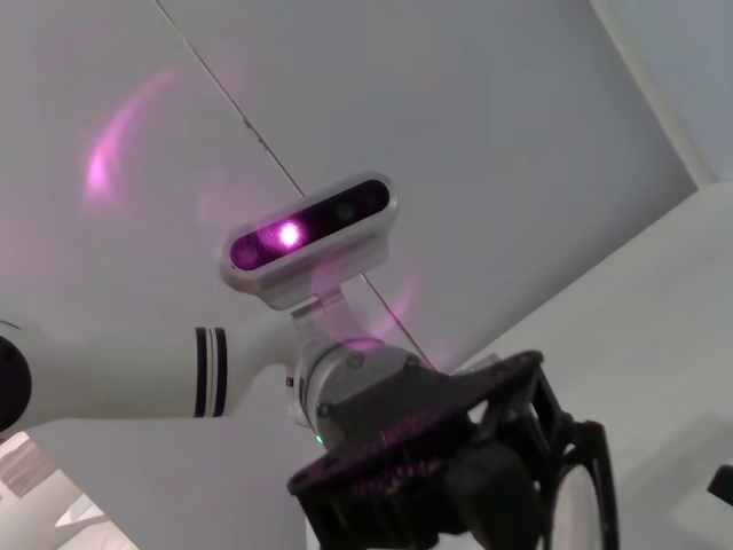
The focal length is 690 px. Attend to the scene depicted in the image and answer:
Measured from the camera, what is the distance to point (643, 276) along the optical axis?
2.364ft

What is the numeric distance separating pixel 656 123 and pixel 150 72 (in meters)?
0.52

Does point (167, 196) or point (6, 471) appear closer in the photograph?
point (167, 196)

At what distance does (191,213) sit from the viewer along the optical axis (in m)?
0.68

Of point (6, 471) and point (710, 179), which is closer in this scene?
point (710, 179)

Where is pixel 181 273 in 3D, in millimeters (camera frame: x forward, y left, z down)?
(694, 192, -4)

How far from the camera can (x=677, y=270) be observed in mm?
691

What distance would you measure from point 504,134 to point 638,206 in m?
0.18

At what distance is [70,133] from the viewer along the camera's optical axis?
25.67 inches

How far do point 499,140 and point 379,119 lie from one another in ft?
0.42

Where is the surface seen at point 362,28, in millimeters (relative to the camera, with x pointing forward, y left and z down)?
(673, 11, -240)

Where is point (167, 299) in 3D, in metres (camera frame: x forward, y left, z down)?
(0.697, 0.207, 0.023)

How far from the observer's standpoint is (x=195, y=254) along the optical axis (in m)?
0.69

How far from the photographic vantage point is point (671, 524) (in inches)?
17.37

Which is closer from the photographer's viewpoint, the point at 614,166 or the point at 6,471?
the point at 614,166

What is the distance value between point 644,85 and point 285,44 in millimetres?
367

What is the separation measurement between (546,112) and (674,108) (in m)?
0.13

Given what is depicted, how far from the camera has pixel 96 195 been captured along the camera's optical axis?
66.7cm

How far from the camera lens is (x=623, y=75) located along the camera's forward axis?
0.72 metres

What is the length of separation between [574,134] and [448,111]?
139 mm

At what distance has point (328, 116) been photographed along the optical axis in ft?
2.25
